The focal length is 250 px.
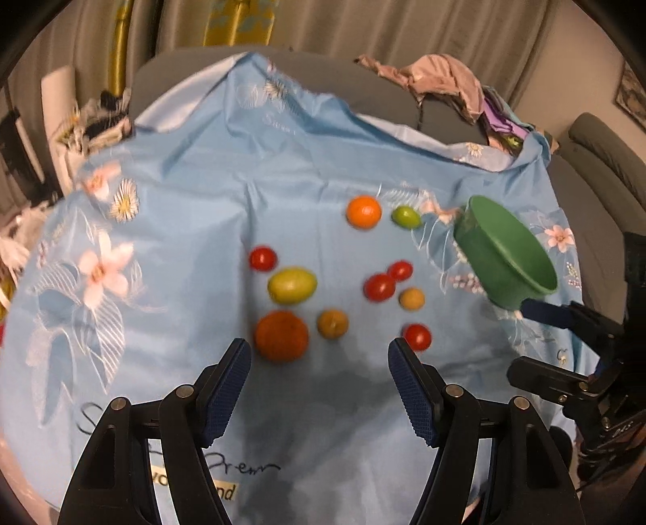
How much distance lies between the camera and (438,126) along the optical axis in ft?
1.838

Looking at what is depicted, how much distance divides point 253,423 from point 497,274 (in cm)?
31.9

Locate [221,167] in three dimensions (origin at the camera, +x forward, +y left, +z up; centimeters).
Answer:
(33.8, 15.6, 17.0)

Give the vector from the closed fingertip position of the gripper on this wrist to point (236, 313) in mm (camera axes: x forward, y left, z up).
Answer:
(54, 66, 6)

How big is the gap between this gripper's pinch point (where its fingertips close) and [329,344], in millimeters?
90

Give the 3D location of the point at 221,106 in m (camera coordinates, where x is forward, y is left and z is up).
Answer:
(0.406, 0.213, 0.361)

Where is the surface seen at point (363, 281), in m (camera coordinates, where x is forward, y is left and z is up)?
(0.273, -0.046, -0.005)

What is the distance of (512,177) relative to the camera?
588mm

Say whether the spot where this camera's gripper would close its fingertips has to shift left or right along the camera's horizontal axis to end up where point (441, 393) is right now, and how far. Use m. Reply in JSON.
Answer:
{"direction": "right", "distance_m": 0.042}

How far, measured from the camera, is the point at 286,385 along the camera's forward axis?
183mm

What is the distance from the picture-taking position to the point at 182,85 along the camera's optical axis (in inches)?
14.02

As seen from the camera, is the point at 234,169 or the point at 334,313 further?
the point at 234,169

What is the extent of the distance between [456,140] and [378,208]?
1.687 feet

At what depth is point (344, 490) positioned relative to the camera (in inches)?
5.27

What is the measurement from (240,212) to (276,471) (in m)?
0.241

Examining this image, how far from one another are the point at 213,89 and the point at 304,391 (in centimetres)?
59.4

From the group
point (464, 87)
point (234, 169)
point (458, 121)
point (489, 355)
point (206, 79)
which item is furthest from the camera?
point (458, 121)

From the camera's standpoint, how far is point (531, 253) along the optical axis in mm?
342

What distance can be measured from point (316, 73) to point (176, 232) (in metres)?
0.498

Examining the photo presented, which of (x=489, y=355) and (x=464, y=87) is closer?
(x=489, y=355)

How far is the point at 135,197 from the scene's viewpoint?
24.7 cm

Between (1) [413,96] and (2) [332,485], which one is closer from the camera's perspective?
(2) [332,485]

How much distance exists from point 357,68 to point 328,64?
0.278ft

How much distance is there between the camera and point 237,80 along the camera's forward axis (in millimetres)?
392

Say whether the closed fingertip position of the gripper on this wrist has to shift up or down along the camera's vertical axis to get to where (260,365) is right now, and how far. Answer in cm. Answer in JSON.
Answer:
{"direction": "down", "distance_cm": 3.7}

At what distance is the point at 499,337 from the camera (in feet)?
0.747

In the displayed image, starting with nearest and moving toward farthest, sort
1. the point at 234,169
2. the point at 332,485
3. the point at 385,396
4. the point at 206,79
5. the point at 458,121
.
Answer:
the point at 332,485
the point at 385,396
the point at 234,169
the point at 206,79
the point at 458,121
